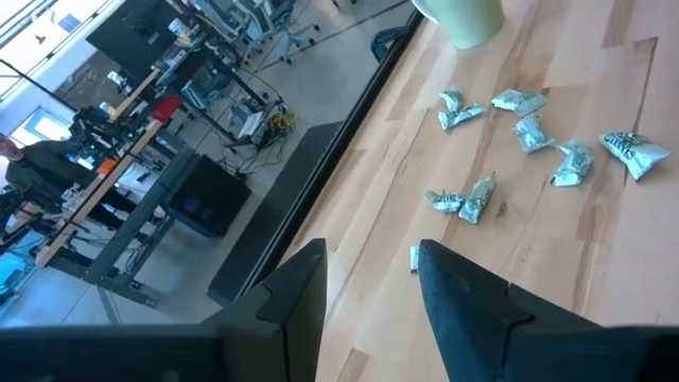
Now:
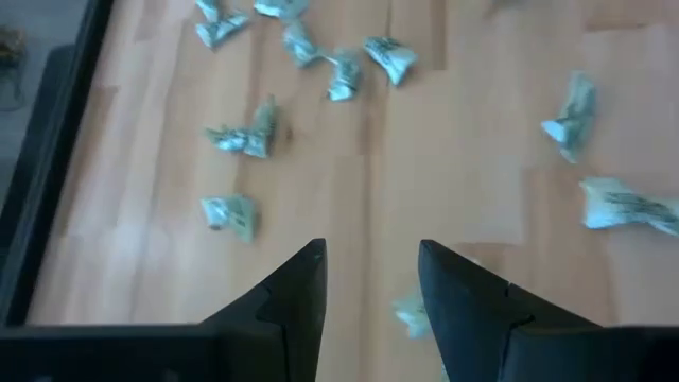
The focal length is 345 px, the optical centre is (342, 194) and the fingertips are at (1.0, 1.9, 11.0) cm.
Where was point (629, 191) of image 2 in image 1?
out of view
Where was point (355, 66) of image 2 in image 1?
[590, 157]
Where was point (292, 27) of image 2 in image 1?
[526, 119]
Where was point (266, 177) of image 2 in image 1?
[472, 241]
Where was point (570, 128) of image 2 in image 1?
out of view
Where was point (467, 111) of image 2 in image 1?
out of view
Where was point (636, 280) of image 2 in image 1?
out of view
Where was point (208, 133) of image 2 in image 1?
[429, 194]
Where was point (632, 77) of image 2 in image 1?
out of view
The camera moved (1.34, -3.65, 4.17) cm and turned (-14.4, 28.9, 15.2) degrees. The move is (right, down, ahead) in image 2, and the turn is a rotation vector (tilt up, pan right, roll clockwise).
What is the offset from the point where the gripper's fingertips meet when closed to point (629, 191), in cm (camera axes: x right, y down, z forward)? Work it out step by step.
Match in image 1: out of view, so can't triangulate
Depth ≈ 18.8 cm
Right of the camera ≈ 15.9 cm
Down from the camera ≈ -0.1 cm
Offset = (right, down, depth) - fingertips = (15.9, -0.1, 18.8) - (1.0, 1.9, 11.0) = (14.9, -2.0, 7.8) cm
Is that point where the fingertips would close? no
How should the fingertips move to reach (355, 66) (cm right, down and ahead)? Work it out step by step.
Match in image 1: (590, 157)
Lens distortion: small
With the camera's turn undone = (590, 157) rotated by (14.4, -28.9, -15.2) degrees = (367, 43)
Shift in y = 43 - 66 = -23 px
Pixels from centre = 43 - 194 = -151 px
Depth = (focal length × move down - pixels from centre × move ahead) / shift = (345 × (-3.65) - (-151) × 4.17) / (-23) = (-1259.25 - (-629.67)) / (-23) = -629.58 / (-23) = 27.4 cm
Right of the camera = (x - centre x) × depth / focal length = (355 - 342) × 27.4 / 345 = 1.0 cm
Down from the camera = (y - centre y) × depth / focal length = (66 - 194) × 27.4 / 345 = -10.2 cm
Offset = (right, down, depth) - fingertips = (1.0, -10.2, 27.4) - (1.0, 1.9, 11.0) = (0.0, -12.1, 16.4) cm
Is that point where the fingertips would close? no
